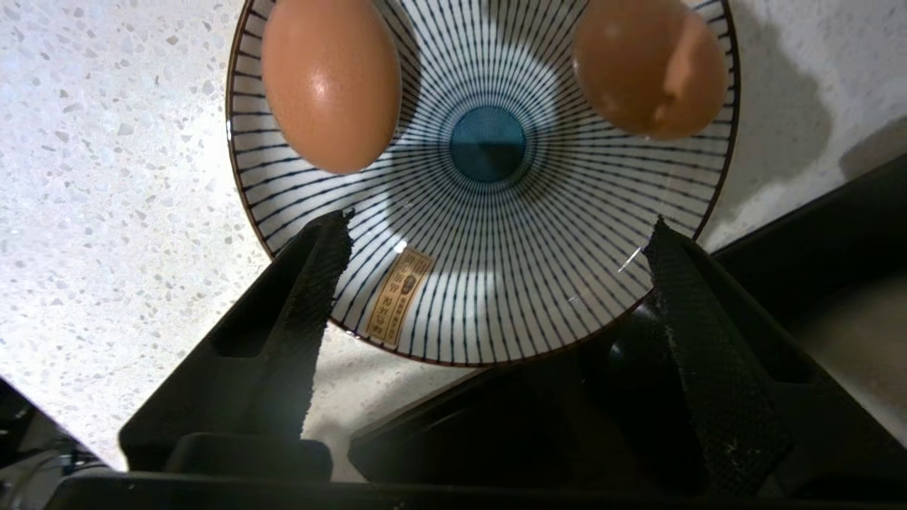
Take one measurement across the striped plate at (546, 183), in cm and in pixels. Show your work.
True size ≈ 18.0 cm
Edge pixels: (239, 183), (720, 183)
Size in the image = 720 - 239 = 481 px
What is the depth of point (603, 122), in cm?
18.2
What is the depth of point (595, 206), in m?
0.19
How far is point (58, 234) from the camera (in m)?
0.18
